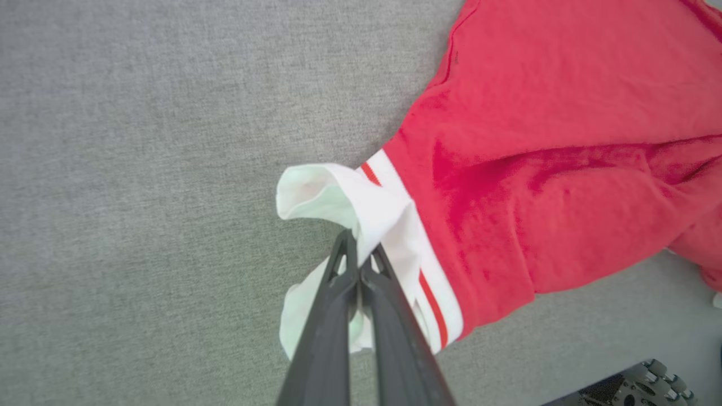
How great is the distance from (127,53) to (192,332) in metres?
0.14

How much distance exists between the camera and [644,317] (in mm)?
157

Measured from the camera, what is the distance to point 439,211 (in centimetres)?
12.7

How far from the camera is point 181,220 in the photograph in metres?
0.12

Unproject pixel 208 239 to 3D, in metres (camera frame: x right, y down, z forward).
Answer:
(-0.069, 0.022, 0.125)

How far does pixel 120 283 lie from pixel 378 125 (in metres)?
0.14

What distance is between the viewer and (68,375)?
0.11 m

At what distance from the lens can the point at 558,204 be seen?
135 mm

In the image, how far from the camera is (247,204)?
12.9 cm

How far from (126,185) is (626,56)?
290mm

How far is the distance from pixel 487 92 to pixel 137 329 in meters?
0.20

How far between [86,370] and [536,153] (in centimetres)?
23.7

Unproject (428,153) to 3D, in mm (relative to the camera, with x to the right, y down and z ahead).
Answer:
(32, -18, 128)

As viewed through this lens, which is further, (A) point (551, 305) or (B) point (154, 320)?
(A) point (551, 305)

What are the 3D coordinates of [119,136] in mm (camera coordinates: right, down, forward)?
(-115, -27, 128)

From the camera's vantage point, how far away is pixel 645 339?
6.17 inches

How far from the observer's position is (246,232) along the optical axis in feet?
0.42

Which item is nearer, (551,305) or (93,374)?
(93,374)

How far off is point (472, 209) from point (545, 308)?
0.256 feet

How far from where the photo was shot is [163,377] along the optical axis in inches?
4.67
